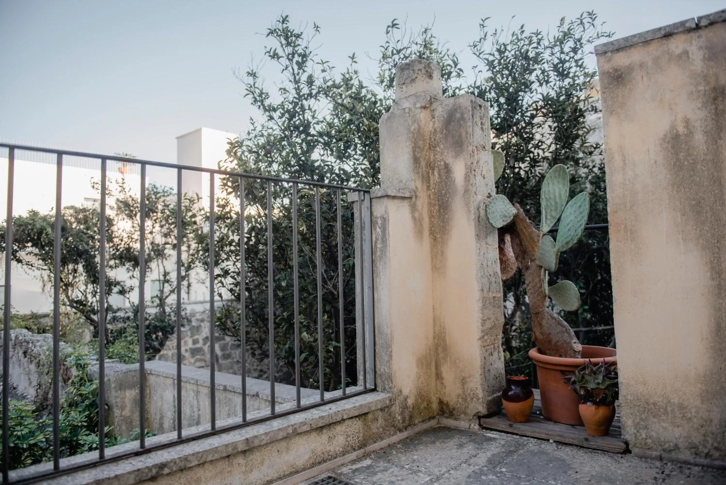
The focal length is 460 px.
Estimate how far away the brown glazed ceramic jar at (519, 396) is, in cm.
302.7
